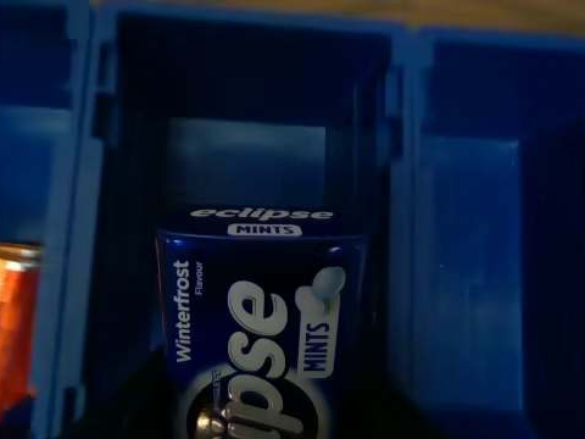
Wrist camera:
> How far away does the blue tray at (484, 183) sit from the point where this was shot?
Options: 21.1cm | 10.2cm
21.1cm
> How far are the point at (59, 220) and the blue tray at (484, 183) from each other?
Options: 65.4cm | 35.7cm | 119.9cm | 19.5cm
19.5cm
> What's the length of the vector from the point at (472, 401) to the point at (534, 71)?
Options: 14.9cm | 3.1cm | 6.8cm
14.9cm
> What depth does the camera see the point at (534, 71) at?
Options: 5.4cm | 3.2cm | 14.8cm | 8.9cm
14.8cm
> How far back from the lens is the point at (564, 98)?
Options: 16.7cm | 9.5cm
16.7cm
